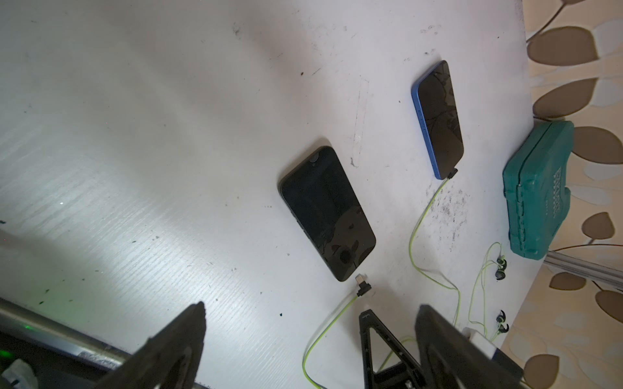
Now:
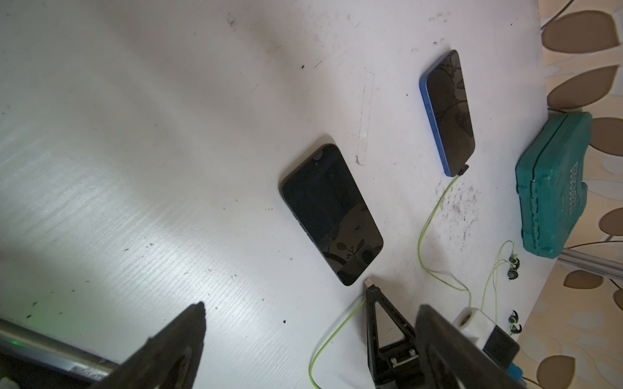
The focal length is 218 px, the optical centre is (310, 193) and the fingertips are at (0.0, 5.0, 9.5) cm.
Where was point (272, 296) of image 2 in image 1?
[269, 290]
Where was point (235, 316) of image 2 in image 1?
[234, 308]
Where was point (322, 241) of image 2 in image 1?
[317, 238]
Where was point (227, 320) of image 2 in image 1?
[227, 311]
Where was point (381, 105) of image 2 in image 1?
[375, 110]
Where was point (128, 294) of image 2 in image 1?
[135, 284]
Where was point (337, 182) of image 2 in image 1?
[332, 184]
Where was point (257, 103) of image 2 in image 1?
[258, 107]
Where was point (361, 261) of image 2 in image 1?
[354, 260]
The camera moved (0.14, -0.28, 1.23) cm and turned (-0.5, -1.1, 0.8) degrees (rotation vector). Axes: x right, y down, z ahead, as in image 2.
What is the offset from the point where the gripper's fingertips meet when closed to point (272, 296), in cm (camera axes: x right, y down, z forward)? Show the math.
In image 1: (269, 290)
Lens distortion: small
Without the rotation = (269, 290) rotated by (0.5, 1.1, -0.8) degrees = (275, 288)
Disparity in y = 288 - 296 = -8 px, too small to triangulate
Estimated depth ~ 21.2 cm
Right of the camera ~ -3.7 cm
Down from the camera ~ 9.4 cm
Offset = (right, down, depth) - fingertips = (-3.7, 9.4, 21.2) - (0.0, 5.0, 9.5) = (-3.7, 4.4, 11.7) cm
Between the fingers? no
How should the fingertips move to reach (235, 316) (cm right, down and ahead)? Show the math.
In image 1: (234, 308)
Lens distortion: small
Without the rotation = (234, 308) rotated by (0.5, 1.1, -0.8) degrees = (241, 306)
Disparity in y = 306 - 316 = -10 px
Pixels from centre = 306 - 193 = 113 px
Depth = (focal length * move down - pixels from centre * move ahead) / disparity = (218 * (-0.28) - 113 * 1.23) / (-10) = (-61.04 - 138.99) / (-10) = -200.03 / (-10) = 20.0 cm
Right of the camera ~ -6.9 cm
Down from the camera ~ 10.6 cm
Offset = (right, down, depth) - fingertips = (-6.9, 10.6, 20.0) - (0.0, 5.0, 9.5) = (-6.9, 5.6, 10.5) cm
Between the fingers? no
